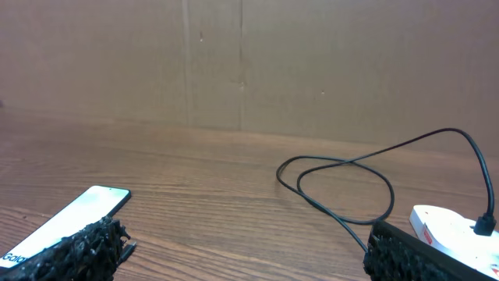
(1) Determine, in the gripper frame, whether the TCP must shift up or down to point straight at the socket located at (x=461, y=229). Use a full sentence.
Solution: In the tool frame, pointing straight at the socket located at (x=461, y=229) requires the gripper to move down.
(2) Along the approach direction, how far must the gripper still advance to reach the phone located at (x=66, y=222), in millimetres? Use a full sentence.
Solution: Measured along the approach axis, the fingertips are short of the phone located at (x=66, y=222) by 192 millimetres.
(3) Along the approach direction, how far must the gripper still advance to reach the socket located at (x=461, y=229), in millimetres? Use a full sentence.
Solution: Measured along the approach axis, the fingertips are short of the socket located at (x=461, y=229) by 153 millimetres.
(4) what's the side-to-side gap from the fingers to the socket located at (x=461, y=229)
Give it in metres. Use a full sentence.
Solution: Measured left/right from the fingertips, the socket located at (x=461, y=229) sits 0.249 metres to the right.
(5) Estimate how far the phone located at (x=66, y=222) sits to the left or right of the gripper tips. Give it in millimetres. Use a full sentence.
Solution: Lining my fingers up with the phone located at (x=66, y=222) takes a sideways move of 249 millimetres to the left.
